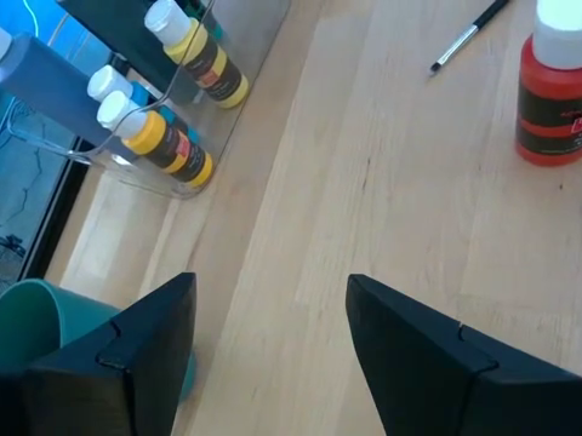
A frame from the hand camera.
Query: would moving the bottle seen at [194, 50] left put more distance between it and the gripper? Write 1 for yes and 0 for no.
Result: 1
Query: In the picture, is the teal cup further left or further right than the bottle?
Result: left
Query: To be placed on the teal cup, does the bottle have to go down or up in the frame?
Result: down
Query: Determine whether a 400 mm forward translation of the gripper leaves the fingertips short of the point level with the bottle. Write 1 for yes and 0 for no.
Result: 0
